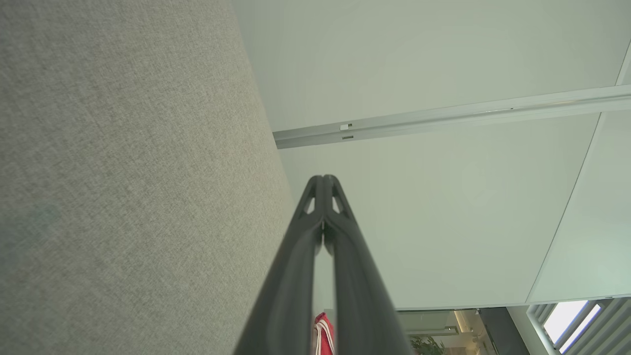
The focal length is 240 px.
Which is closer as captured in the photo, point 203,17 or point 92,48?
point 92,48

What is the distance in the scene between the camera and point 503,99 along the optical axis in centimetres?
61.3

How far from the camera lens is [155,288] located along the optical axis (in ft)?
0.513

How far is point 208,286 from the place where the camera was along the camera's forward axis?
0.205 meters

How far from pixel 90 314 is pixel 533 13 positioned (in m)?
0.812

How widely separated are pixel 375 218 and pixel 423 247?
0.247m

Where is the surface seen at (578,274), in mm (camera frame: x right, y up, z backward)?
(1095, -428, -951)

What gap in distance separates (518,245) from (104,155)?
1.216 m

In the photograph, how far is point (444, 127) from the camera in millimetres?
674

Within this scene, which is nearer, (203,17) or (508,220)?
(203,17)

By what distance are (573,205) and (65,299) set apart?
1.197 metres

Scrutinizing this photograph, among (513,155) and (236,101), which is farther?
(513,155)

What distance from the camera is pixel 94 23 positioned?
13.1 centimetres

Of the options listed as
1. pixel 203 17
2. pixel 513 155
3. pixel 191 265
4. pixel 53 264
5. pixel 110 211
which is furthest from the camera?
pixel 513 155

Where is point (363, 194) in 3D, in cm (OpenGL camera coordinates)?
(16.0, -7.8, -83.5)

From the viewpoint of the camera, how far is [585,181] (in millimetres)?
729

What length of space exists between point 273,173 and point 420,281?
3.231 ft

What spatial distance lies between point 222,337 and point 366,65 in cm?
60.2

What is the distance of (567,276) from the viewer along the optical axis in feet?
3.164

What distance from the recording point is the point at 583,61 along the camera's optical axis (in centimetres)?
53.6

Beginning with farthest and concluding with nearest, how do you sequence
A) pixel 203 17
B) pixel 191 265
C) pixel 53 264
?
pixel 203 17 > pixel 191 265 > pixel 53 264

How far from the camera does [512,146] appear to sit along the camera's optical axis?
2.241 ft

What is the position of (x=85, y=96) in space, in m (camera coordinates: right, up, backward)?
(-0.125, 0.041, -0.125)
